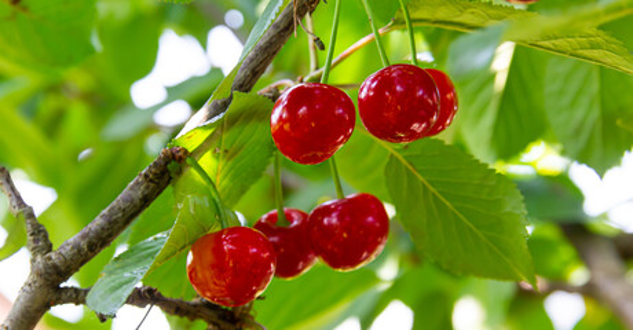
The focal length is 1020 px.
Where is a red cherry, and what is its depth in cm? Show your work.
Pixel: (231, 266)
Opposite edges: (189, 277), (274, 253)
Apparent span = √((274 - 189)² + (277 - 253)²) = 88 px
Actual span ≈ 2.1 cm
Distance = focal length × actual span / apparent span = 1020 × 2.1 / 88 = 24.3 cm
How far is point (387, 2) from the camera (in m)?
0.276
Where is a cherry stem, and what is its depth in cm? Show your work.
Pixel: (280, 194)
Opposite edges: (277, 151), (282, 226)
Apparent span = √((282 - 277)² + (226 - 151)²) = 75 px
Actual span ≈ 2.1 cm
Distance = focal length × actual span / apparent span = 1020 × 2.1 / 75 = 28.6 cm
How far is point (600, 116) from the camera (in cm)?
34.6
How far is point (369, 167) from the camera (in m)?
0.312
